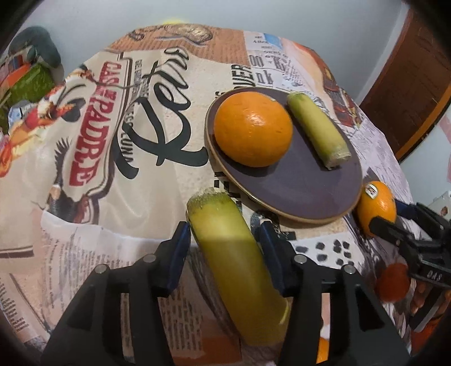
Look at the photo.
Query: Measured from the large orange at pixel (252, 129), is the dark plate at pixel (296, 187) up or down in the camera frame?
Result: Down
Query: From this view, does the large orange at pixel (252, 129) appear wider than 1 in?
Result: Yes
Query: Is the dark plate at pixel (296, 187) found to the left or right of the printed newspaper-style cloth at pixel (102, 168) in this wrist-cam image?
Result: Right
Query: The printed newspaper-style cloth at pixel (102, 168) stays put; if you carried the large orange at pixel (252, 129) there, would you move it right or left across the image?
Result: Left
